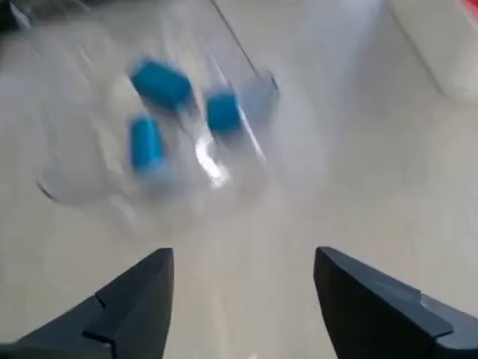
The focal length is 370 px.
**Question:** Which way should the wrist camera pan, left or right, to bring the small blue block at (x=159, y=82) to the middle of the image?
[A] left
[B] right
**Answer:** A

**Question:** If the arm jogs its gripper a bit to the left in the camera image, does that move it away from or toward the small blue block at (x=159, y=82)?
[A] toward
[B] away from
**Answer:** A

